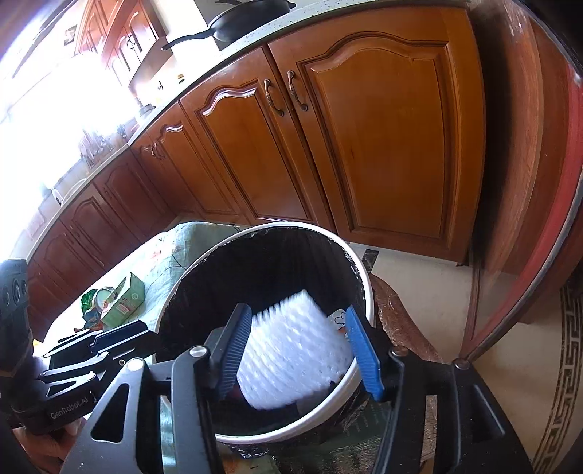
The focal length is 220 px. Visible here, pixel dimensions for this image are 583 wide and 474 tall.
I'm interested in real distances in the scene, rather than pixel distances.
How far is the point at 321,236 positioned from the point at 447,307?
58.6 centimetres

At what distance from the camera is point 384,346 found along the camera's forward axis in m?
0.082

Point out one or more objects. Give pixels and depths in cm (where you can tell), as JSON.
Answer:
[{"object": "white foam net", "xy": [288, 365]}, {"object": "black liner", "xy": [328, 267], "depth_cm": 21.5}]

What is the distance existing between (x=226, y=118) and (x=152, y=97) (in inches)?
66.05

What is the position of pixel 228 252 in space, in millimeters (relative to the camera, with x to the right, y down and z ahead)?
(-74, 3, 240)

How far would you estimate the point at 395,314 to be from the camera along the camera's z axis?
42.3 cm

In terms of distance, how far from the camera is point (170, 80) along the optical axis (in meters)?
1.172

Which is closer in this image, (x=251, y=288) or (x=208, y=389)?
(x=208, y=389)

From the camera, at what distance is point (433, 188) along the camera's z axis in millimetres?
463

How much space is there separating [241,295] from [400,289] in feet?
1.851

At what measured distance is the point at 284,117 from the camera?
0.518 meters

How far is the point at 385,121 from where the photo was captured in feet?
1.325

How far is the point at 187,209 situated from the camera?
1349mm

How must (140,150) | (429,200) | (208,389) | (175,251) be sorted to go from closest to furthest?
1. (208,389)
2. (175,251)
3. (429,200)
4. (140,150)

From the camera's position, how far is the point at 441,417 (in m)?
0.051

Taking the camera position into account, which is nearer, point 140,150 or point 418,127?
point 418,127

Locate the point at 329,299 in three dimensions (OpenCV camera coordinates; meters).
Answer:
(0.037, 0.054, 0.239)

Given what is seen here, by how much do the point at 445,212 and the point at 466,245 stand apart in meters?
0.141
